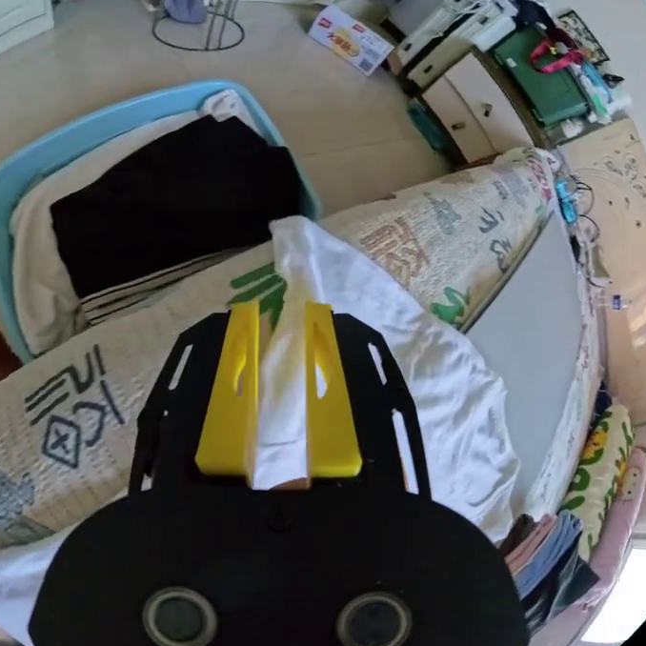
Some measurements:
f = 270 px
Give me the difference in range between the quilted mattress located at (436, 230) and point (328, 239), the first being farther. In millimetres, please. Number only. 122
Measure how far the quilted mattress located at (436, 230) and the white short-sleeve shirt located at (408, 363) are from each other. In millimetres, please. Number only. 258
From the camera, how far is the white short-sleeve shirt located at (408, 363), in millimetres? Number only. 353
Depth reading at point (119, 149), in millimetres? Number only. 461
between point (394, 236) and point (123, 459) which is further from camera point (394, 236)
